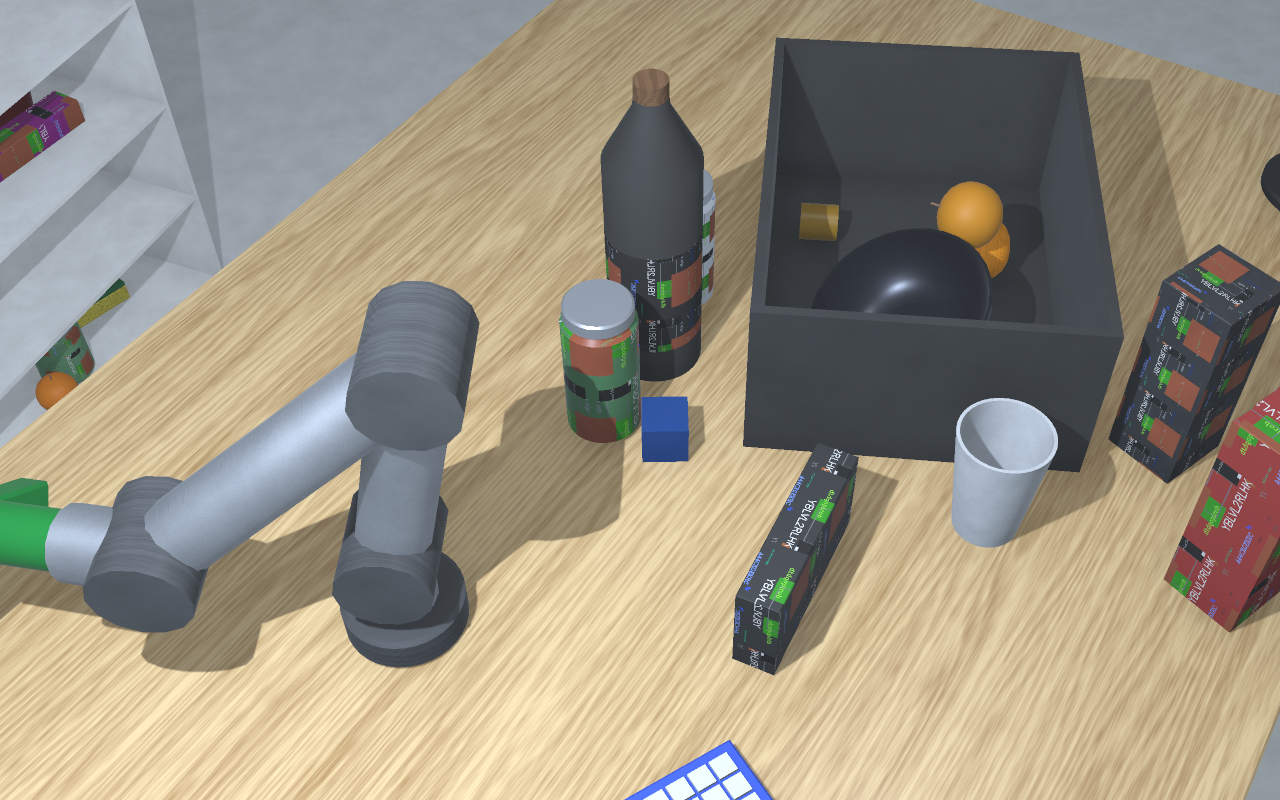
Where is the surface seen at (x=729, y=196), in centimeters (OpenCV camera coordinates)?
(9.7, -22.0, 152.4)

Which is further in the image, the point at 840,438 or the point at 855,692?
the point at 840,438

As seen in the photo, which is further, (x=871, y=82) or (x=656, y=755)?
(x=871, y=82)

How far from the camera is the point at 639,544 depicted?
1.213 metres

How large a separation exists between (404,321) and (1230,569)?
66.9 cm

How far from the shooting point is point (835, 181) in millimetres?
1533

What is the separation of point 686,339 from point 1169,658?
0.499m

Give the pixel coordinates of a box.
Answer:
[1194, 361]

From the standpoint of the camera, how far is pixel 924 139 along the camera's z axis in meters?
1.485

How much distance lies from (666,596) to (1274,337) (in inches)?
25.98

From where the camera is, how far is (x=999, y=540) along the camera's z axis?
1195mm

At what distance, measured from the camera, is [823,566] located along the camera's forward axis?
117.3 centimetres

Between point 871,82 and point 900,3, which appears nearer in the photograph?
point 871,82

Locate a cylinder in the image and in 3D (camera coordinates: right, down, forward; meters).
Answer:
(819, 221), at (0.183, -0.182, 1.441)

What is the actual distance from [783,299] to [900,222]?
174 millimetres

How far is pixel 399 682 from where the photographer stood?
3.694 feet

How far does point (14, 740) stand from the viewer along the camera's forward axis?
1.098 m

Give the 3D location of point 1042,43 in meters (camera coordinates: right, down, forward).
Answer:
(0.486, -0.431, 1.705)

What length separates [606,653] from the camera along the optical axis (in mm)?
1140
